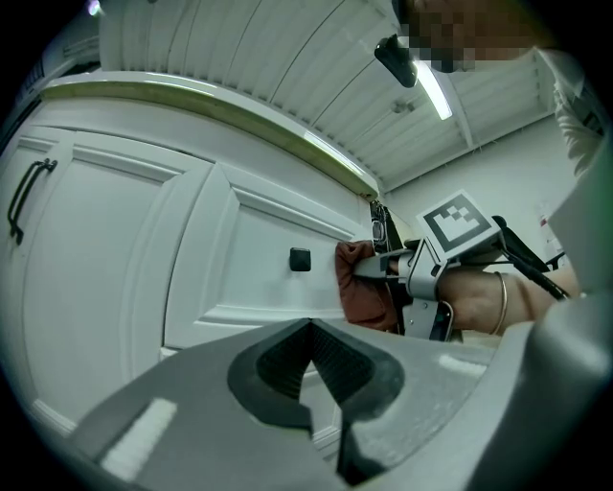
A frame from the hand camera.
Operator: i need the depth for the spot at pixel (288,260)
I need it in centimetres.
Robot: 19.7
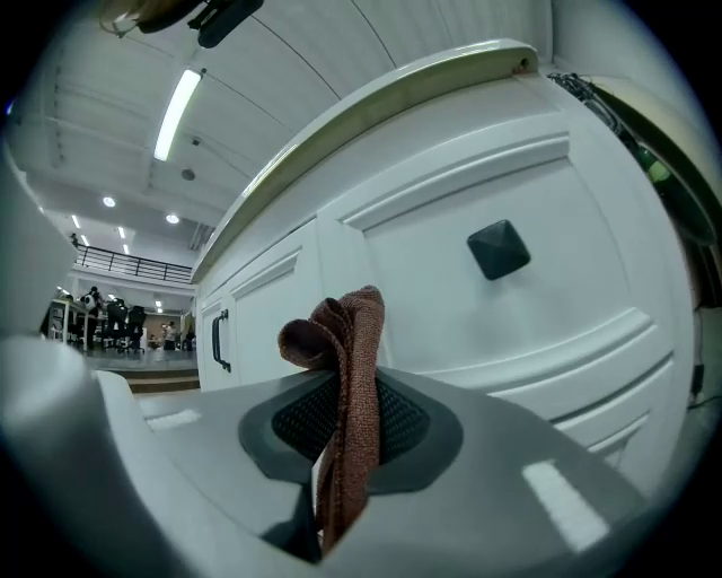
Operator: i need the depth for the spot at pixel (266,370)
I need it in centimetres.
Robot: 20.9
